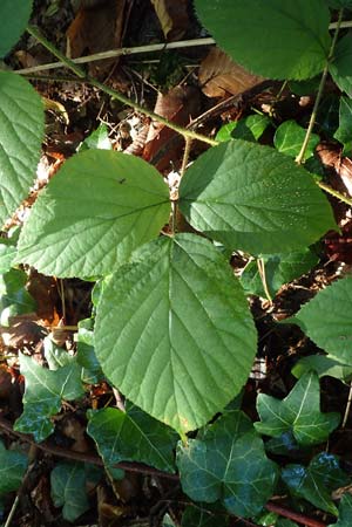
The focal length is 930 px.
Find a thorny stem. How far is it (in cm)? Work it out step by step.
Location: (114, 91)
Edges: (27, 31), (212, 145)
Apparent span = √((212 - 27)² + (145 - 31)²) = 217 px
Physical span ≈ 9.5 cm
Depth = focal length · physical span / apparent span = 930 · 9.5 / 217 = 40.7 cm
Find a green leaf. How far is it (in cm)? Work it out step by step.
Location: (175, 330)
Edges: (166, 237), (184, 431)
Apparent span = √((184 - 166)² + (431 - 237)²) = 195 px
Physical span ≈ 7.3 cm
Depth = focal length · physical span / apparent span = 930 · 7.3 / 195 = 34.8 cm
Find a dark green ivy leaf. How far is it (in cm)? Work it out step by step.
Location: (228, 466)
Edges: (200, 435), (263, 505)
Apparent span = √((263 - 200)² + (505 - 435)²) = 94 px
Physical span ≈ 4.2 cm
Depth = focal length · physical span / apparent span = 930 · 4.2 / 94 = 41.6 cm
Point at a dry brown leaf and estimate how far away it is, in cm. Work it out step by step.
Location: (224, 75)
Edges: (200, 68), (258, 83)
Apparent span = √((258 - 200)² + (83 - 68)²) = 60 px
Physical span ≈ 3.0 cm
Depth = focal length · physical span / apparent span = 930 · 3.0 / 60 = 46.5 cm
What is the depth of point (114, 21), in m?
0.494
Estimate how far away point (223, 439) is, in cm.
41.7
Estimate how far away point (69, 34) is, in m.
0.502
